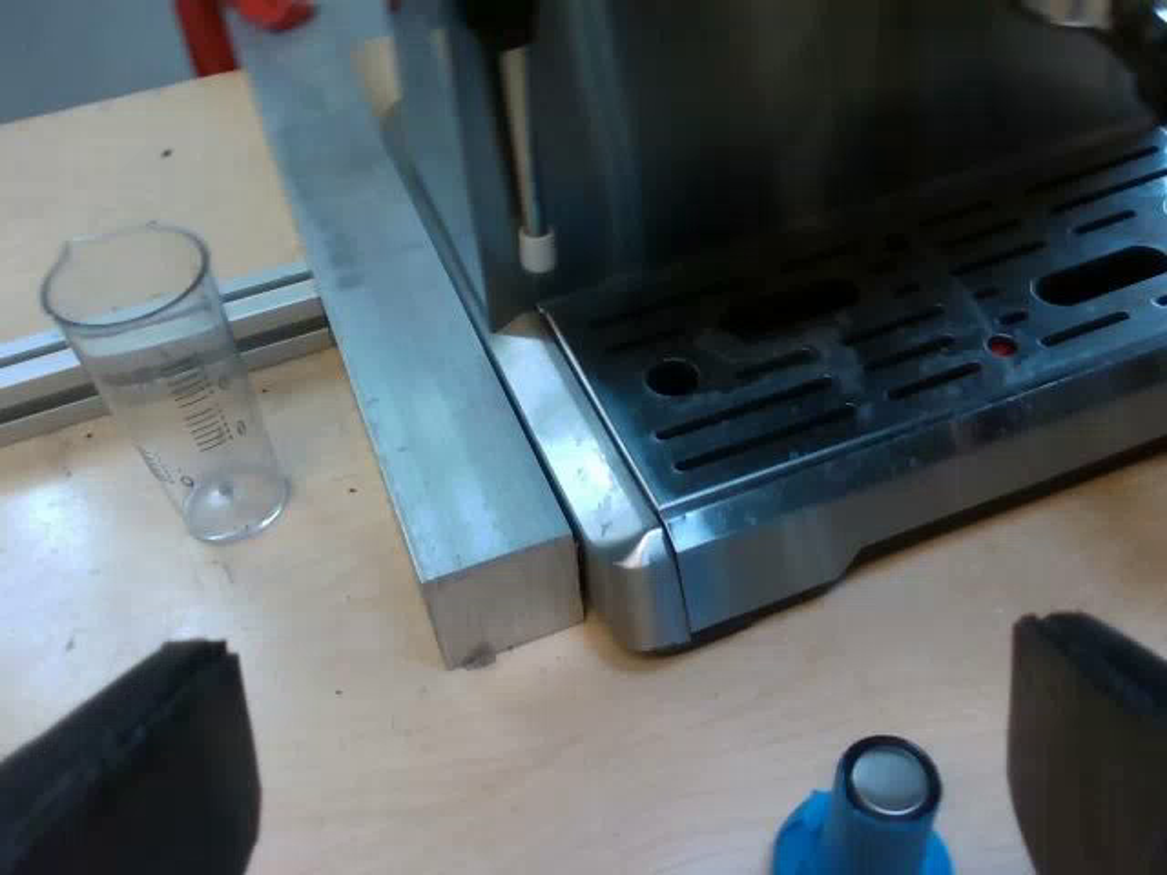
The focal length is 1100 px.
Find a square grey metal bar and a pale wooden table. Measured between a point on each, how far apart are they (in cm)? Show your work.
Square grey metal bar: at (438, 456), depth ≈ 38.2 cm
Pale wooden table: at (365, 766), depth ≈ 36.2 cm
Difference across the image ≈ 10.3 cm
Depth difference = 38.2 − 36.2 = 2.0 cm
Total distance = √(difference across the image² + depth difference²) = √(10.3² + 2.0²) = 10.5 cm
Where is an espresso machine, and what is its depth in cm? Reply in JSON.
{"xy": [876, 365], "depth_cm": 39.0}
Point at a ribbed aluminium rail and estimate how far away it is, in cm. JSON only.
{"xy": [274, 318], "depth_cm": 48.0}
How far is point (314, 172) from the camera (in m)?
0.51
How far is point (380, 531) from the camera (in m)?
0.43
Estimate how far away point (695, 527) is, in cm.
34.9
